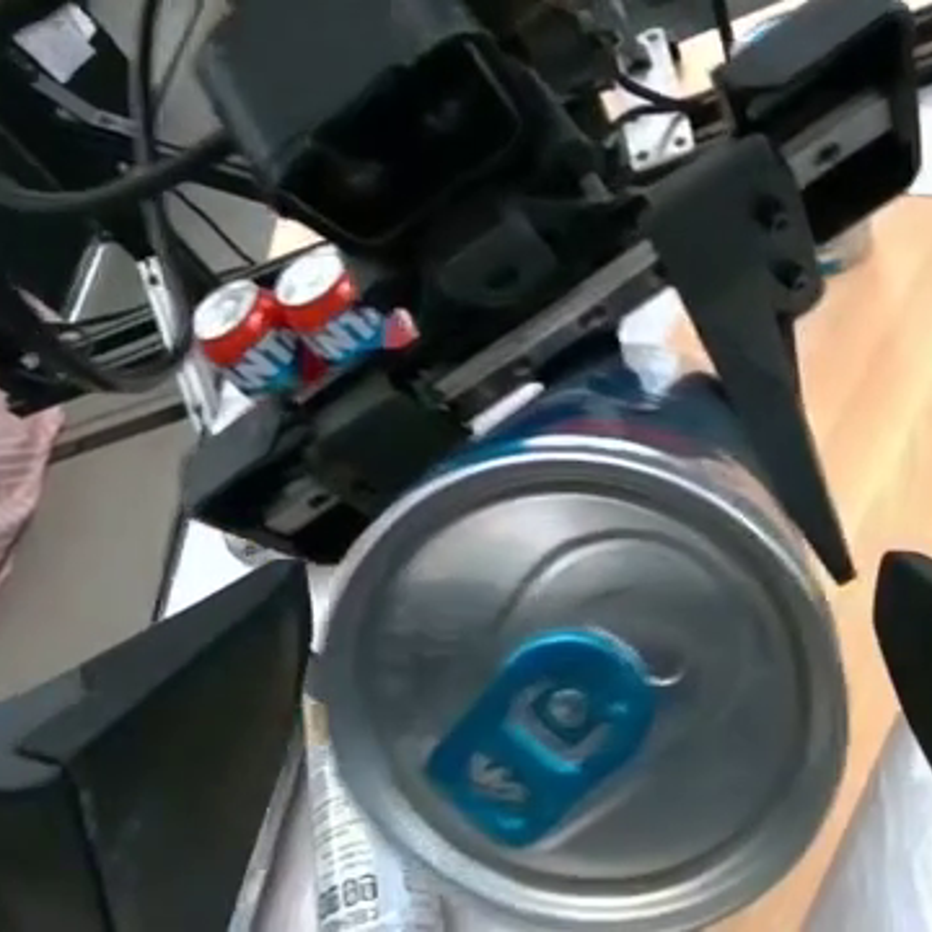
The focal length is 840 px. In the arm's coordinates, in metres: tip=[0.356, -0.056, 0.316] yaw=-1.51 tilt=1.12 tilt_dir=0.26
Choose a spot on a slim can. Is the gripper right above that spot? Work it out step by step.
Slim can: pixel (374, 894)
Spot straight below the gripper: (589, 607)
Offset right in the picture ~ -0.194 m
Offset up in the picture ~ 0.047 m (as if seen from straight overhead; perspective puts the point's pixel below the landing spot)
Picture right, in the arm's axes = (cos(yaw), sin(yaw)) = (cos(-1.51), sin(-1.51)) = (0.061, -0.998)
Picture up, in the arm's axes = (-sin(yaw), cos(yaw)) = (0.998, 0.061)
Move = offset right * picture right + offset up * picture up = -0.194 * (0.061, -0.998) + 0.047 * (0.998, 0.061) = (0.035, 0.196) m
Target = tip + move = (0.356, -0.056) + (0.035, 0.196) = (0.391, 0.140) m
Distance to move = sqrt(0.035**2 + 0.196**2) = 0.199 m
Lined up (within 0.02 m)? 0.199 >= 0.02, so no
